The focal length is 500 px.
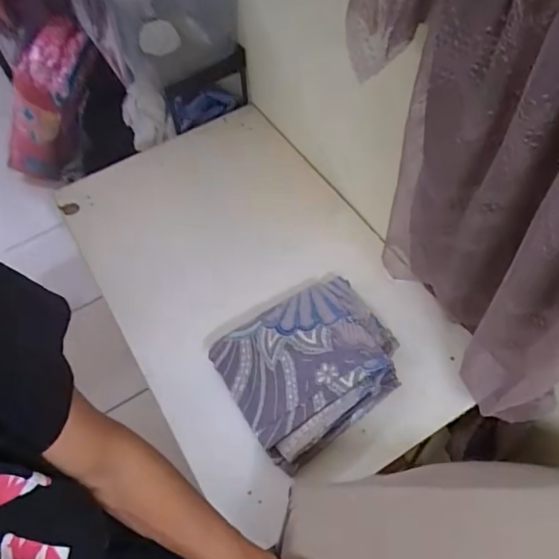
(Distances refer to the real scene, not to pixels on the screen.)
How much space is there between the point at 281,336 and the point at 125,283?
28.83 inches

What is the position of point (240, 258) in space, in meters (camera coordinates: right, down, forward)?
(-0.098, -0.052, 1.272)

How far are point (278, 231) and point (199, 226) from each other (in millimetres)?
221

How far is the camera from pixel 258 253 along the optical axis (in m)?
1.243

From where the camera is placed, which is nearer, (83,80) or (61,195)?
(61,195)

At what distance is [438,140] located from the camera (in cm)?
60.7

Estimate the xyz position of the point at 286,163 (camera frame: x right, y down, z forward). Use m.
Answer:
(0.015, -0.253, 1.100)

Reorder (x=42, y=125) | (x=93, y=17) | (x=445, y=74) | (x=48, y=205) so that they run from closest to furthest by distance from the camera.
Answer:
(x=445, y=74)
(x=93, y=17)
(x=42, y=125)
(x=48, y=205)

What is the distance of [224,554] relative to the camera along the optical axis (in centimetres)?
47.7

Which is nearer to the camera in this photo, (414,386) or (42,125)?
(414,386)

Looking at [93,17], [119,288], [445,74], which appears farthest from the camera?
[119,288]

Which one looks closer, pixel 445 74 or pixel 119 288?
pixel 445 74

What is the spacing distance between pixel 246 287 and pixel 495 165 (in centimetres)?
82.6

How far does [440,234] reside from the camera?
680mm

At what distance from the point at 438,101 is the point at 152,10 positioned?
0.670 m

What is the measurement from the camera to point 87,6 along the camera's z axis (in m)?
0.926

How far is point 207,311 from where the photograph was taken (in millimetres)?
1372

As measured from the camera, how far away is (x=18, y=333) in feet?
1.225

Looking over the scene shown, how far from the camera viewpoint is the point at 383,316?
868mm

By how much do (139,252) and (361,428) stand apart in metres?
0.848

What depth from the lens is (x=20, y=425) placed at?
1.335 ft

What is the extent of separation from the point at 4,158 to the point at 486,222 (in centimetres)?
185.7

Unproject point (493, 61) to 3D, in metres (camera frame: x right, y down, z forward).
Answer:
(0.216, -0.220, 0.508)
